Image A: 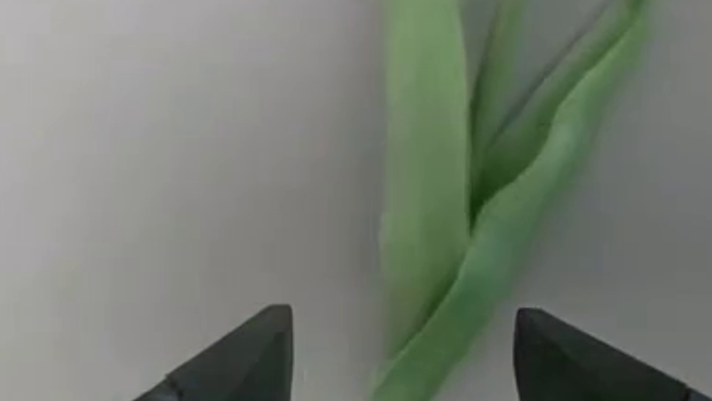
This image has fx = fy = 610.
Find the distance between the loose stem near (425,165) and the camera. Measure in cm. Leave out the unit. 10.1
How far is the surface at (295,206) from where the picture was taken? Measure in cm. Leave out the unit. 12.0
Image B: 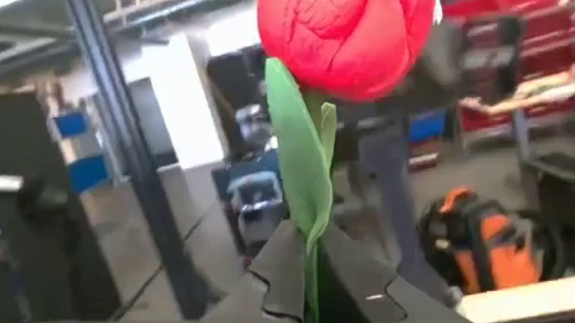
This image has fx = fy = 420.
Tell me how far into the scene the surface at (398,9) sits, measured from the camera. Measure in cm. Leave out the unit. 8.9
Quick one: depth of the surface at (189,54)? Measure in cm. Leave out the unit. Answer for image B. 503.0
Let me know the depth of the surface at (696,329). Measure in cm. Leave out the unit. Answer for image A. 11.7
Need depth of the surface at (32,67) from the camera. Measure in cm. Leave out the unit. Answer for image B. 445.6
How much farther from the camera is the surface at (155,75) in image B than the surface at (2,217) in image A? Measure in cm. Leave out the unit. 501.3
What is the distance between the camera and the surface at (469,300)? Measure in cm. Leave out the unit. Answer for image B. 78.8
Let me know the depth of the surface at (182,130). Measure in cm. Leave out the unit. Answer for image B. 518.7
